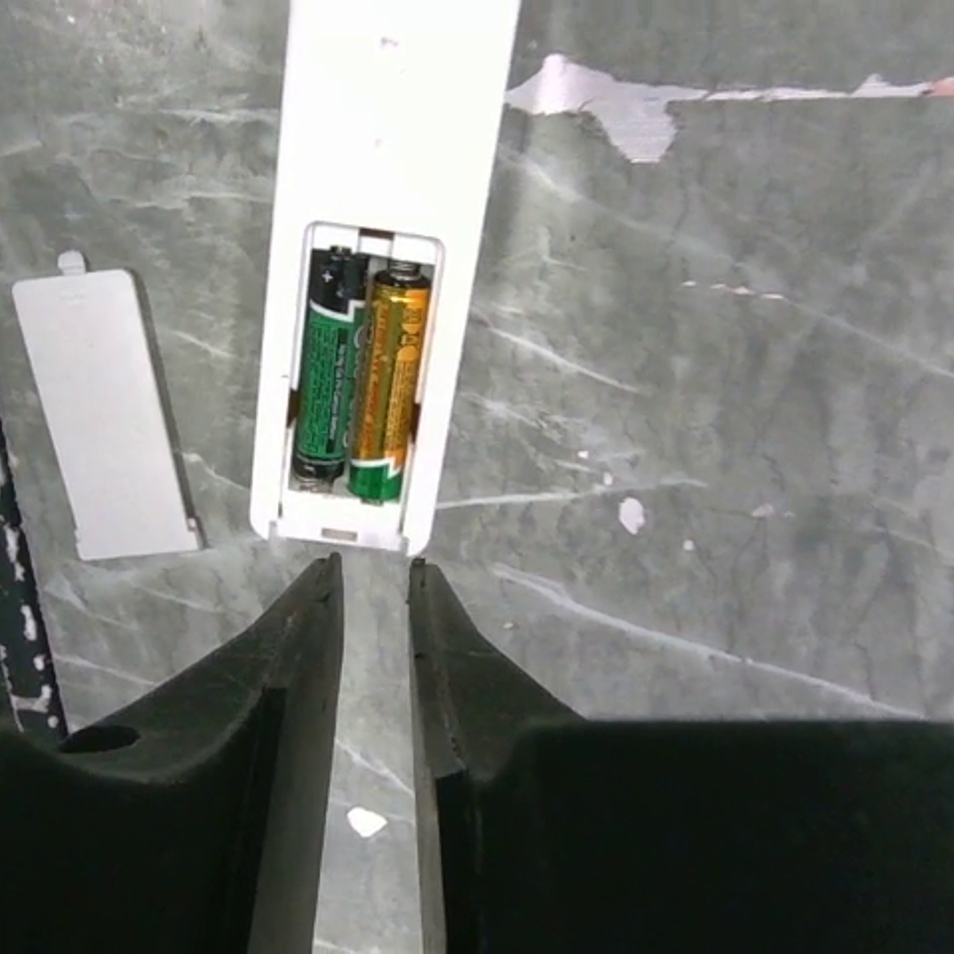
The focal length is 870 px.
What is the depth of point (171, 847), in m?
0.049
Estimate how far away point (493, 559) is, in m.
0.192
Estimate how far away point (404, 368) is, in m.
0.155
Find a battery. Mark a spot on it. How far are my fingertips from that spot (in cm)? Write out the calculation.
Where the fingertips would meet: at (371, 581), depth ≈ 14.9 cm
Battery: at (392, 346), depth ≈ 15.3 cm
Ahead = object depth − fingertip depth = 15.3 − 14.9 = 0.4 cm
Right of the fingertips ≈ 0.4 cm
Down from the fingertips ≈ -4.1 cm
Distance = √(ahead² + right² + down²) = √(0.4² + 0.4² + (-4.1)²) = 4.1 cm
